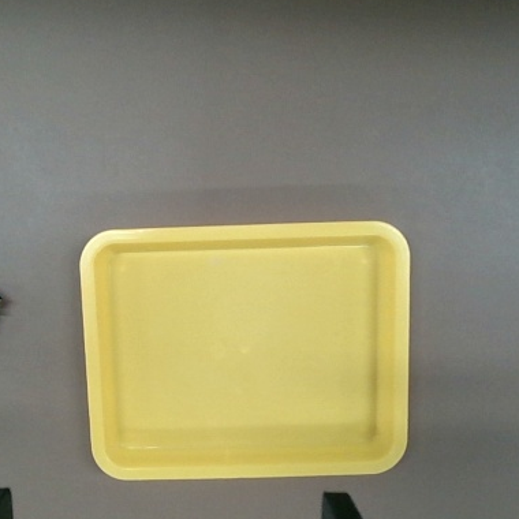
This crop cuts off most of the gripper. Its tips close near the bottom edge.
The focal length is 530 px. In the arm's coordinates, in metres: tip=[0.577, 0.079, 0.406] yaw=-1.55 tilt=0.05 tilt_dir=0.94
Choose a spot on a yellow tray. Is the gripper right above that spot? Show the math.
Yellow tray: at (246, 353)
Where the gripper would land: (208, 333)
Error right in the picture ≈ 0.041 m
Error up in the picture ≈ -0.022 m
Picture right, in the arm's axes = (cos(yaw), sin(yaw)) = (cos(-1.55), sin(-1.55)) = (0.021, -1.000)
Picture up, in the arm's axes = (-sin(yaw), cos(yaw)) = (1.000, 0.021)
Move = error right × picture right + error up × picture up = 0.041 × (0.021, -1.000) + (-0.022) × (1.000, 0.021) = (-0.021, -0.041) m
Goal = tip + move = (0.577, 0.079) + (-0.021, -0.041) = (0.556, 0.038) m
Length of the move = √((-0.021)² + (-0.041)²) = 0.046 m
Lined up (within 0.02 m)? 0.046 ≥ 0.02, so no
